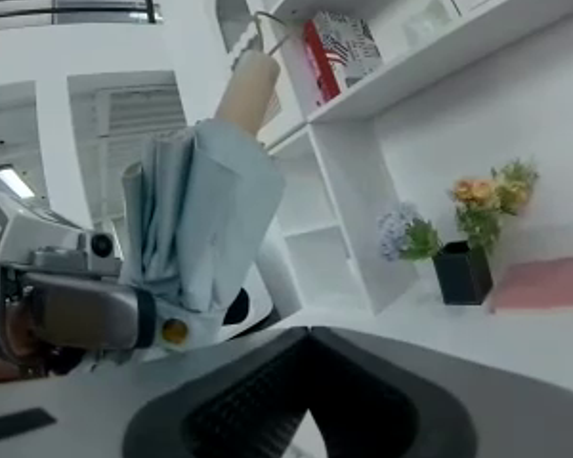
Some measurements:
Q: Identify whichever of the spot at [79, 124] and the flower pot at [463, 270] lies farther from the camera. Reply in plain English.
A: Of the spot at [79, 124] and the flower pot at [463, 270], the one farther from the camera is the spot at [79, 124].
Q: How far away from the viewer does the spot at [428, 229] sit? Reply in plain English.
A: Measured from the camera, the spot at [428, 229] is 52.6 centimeters away.
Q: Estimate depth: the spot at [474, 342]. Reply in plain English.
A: From where the picture was taken, the spot at [474, 342] is about 42.2 centimeters away.
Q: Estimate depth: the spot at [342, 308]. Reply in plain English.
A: From the viewpoint of this photo, the spot at [342, 308] is 79.4 centimeters away.
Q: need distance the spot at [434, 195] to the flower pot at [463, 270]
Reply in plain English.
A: The real-world distance between the spot at [434, 195] and the flower pot at [463, 270] is approximately 24.8 centimeters.
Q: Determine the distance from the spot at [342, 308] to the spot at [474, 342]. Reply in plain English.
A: The segment joining the spot at [342, 308] and the spot at [474, 342] has a length of 40.3 centimeters.
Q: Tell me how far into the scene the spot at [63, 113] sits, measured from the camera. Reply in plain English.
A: The spot at [63, 113] has a depth from the camera of 147.6 centimeters.
